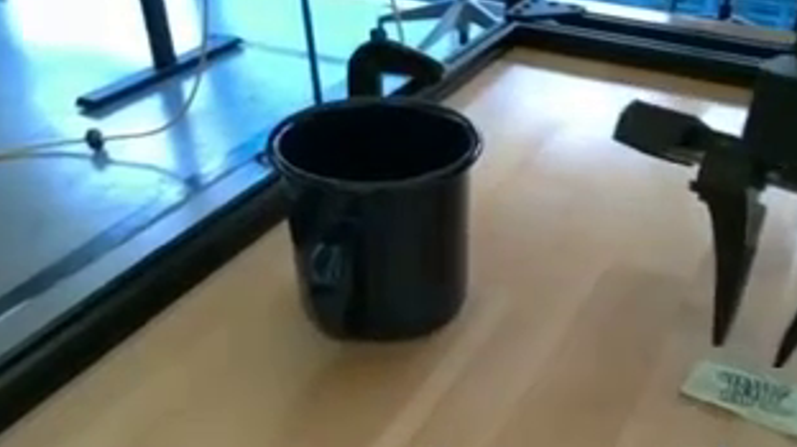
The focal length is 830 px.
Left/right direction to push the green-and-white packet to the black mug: left.
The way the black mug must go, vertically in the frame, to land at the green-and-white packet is down.
